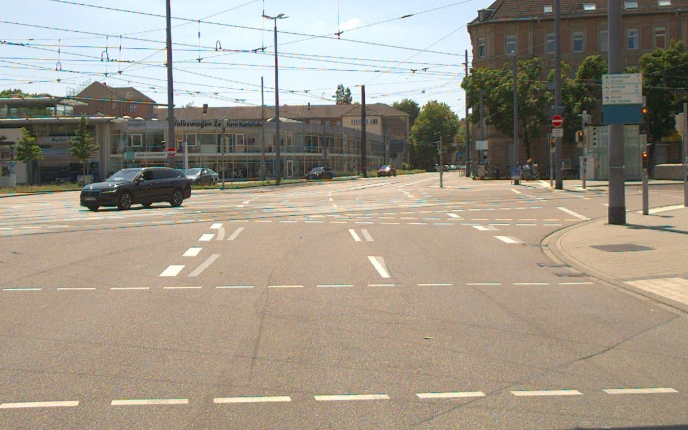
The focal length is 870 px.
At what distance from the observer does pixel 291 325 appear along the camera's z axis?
28.7ft

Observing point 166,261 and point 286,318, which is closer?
point 286,318

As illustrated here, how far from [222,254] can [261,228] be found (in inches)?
222

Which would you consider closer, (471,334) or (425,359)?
(425,359)

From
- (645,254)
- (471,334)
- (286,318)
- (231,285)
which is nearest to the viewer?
(471,334)

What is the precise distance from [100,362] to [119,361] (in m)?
0.15

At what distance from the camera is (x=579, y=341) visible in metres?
8.22

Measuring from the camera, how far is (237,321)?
900 cm

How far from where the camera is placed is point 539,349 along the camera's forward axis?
786 cm

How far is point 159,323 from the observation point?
28.7 feet

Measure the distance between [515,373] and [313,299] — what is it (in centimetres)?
421

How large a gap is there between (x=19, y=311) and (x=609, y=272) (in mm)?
8734

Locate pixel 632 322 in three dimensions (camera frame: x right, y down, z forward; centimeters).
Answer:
(299, 106, 928)

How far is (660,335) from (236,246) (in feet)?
33.7

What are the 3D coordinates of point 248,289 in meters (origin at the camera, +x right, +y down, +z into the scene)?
(-1.27, 0.93, 11.45)

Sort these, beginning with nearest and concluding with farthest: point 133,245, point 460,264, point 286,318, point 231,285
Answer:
point 286,318, point 231,285, point 460,264, point 133,245

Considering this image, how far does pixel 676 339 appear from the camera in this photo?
27.3 feet

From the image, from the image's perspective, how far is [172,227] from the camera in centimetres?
2142

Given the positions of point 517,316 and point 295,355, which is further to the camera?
point 517,316

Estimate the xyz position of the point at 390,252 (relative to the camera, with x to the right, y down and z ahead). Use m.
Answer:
(0.88, 0.67, 16.61)

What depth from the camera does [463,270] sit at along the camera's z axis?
14.0 meters

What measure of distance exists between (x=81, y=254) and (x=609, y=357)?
35.8 feet

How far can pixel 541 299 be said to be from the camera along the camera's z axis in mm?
10813
